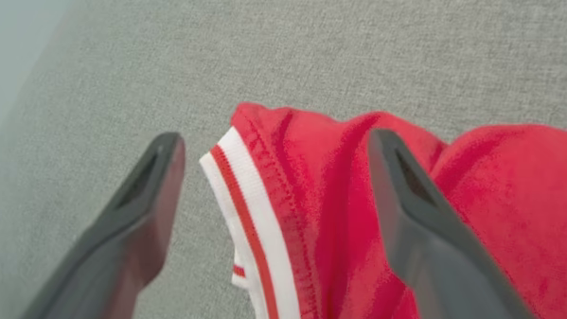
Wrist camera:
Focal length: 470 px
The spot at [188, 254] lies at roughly 28.1 centimeters from the camera.
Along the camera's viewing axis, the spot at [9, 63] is 71.4 centimeters out.
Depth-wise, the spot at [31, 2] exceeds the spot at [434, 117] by 50.0 centimeters.
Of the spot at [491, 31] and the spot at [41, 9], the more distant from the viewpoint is the spot at [41, 9].
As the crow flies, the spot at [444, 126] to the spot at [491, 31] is 5.5 centimeters.
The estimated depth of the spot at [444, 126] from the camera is 22.0 centimeters.
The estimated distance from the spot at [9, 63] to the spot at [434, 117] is 72.2 centimeters.
